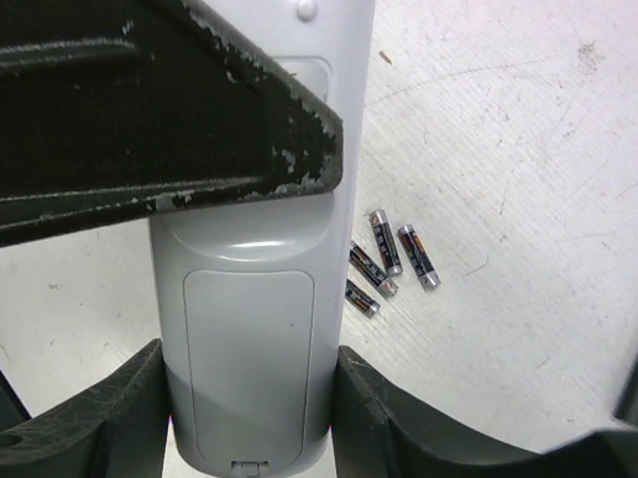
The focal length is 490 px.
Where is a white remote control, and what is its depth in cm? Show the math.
Position in the image: (250, 276)
Opposite edges: (149, 223), (347, 243)
Size in pixels = √((347 − 149)² + (243 − 223)²) = 199 px
Physical size ≈ 4.1 cm
Distance from the camera = focal length × physical size ÷ size in pixels = 490 × 4.1 ÷ 199 = 10.1 cm
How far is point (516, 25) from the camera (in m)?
0.322
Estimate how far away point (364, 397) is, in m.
0.099
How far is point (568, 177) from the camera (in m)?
0.303
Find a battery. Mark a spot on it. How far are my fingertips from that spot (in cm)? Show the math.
Where the fingertips would meet: at (249, 355), depth ≈ 14.9 cm
Battery: at (414, 248), depth ≈ 30.1 cm
Forward = object depth − fingertip depth = 30.1 − 14.9 = 15.2 cm
Right of the fingertips ≈ 9.9 cm
Down from the fingertips ≈ -4.6 cm
Straight-line distance = √(forward² + right² + down²) = √(15.2² + 9.9² + (-4.6)²) = 18.7 cm
